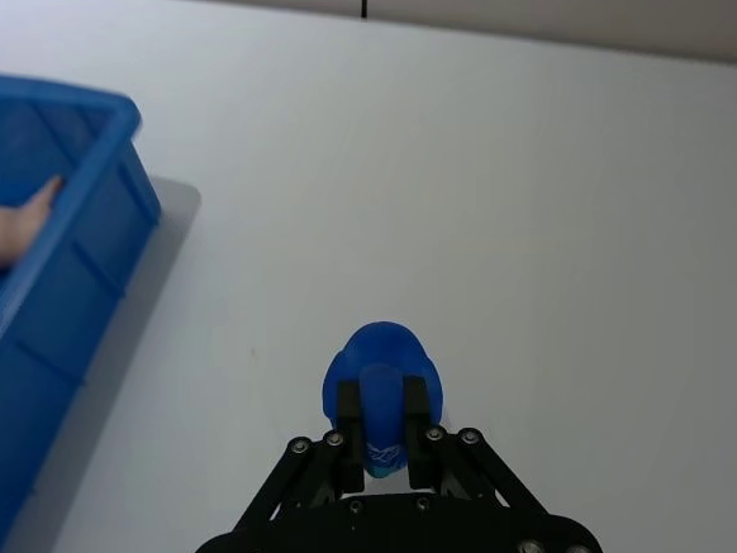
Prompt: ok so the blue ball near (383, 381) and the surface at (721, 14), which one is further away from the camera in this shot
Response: surface at (721, 14)

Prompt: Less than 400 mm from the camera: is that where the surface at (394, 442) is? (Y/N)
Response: Y

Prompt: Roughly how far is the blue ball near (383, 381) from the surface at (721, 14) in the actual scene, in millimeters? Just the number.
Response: 377

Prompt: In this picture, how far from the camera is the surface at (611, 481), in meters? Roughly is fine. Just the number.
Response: 0.21

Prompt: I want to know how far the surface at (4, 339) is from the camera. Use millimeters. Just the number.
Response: 172

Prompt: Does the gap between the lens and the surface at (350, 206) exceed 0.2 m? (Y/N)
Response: Y

